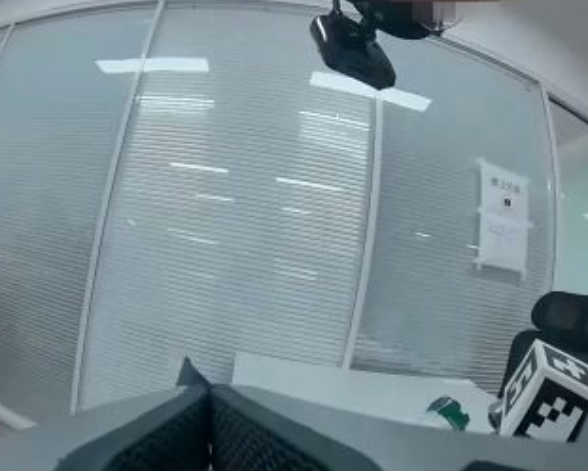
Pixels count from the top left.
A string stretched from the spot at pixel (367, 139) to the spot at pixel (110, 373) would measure 148.6 cm.
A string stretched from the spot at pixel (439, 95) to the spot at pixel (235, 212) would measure 112.1 cm.
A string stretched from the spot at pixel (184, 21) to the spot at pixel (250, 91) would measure 56.3 cm.
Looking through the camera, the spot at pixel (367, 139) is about 122.0 cm away.
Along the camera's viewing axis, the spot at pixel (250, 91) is 117.4 cm out.
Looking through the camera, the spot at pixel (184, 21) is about 118.1 cm away.
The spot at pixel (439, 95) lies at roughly 131.2 cm from the camera.
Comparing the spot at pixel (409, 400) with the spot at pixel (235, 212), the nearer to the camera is the spot at pixel (409, 400).
